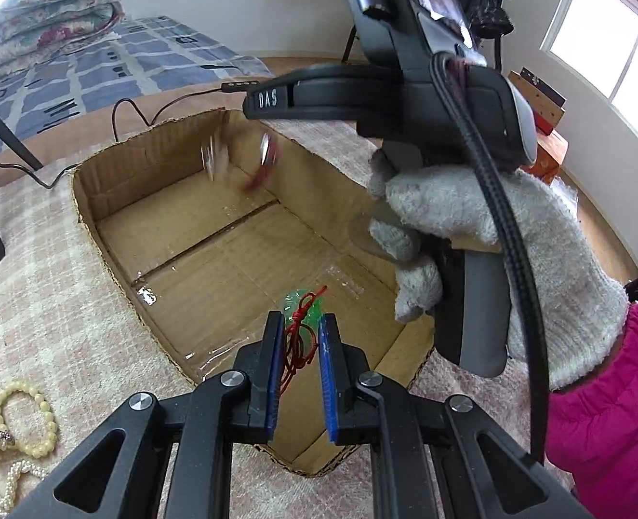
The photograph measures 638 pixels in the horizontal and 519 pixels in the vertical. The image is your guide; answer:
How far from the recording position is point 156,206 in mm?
230

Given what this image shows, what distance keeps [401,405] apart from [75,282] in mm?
234

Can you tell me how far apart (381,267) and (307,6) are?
183.0 centimetres

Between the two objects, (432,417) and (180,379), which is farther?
(180,379)

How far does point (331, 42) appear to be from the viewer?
1.622m

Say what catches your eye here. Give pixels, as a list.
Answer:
- red-cord charm (297, 333)
- pearl necklace (11, 489)
- open cardboard box (164, 352)
- yellow bead bracelet (29, 415)
- checked blanket (10, 304)

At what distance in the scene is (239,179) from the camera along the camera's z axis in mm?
274

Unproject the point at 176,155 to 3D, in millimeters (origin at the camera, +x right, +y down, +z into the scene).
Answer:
(-129, -94, 236)

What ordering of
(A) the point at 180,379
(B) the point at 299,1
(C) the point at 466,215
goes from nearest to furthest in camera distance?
(C) the point at 466,215
(A) the point at 180,379
(B) the point at 299,1

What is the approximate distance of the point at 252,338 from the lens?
7.42 inches

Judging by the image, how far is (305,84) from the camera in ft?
0.287

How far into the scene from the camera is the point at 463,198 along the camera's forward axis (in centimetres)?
8.6

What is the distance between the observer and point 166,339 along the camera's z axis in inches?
6.76

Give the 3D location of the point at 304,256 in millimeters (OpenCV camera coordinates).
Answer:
(-12, -2, 241)

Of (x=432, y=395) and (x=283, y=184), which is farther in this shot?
(x=283, y=184)

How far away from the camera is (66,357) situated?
0.462 ft

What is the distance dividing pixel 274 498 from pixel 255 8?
1819mm

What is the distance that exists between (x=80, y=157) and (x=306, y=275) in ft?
0.960
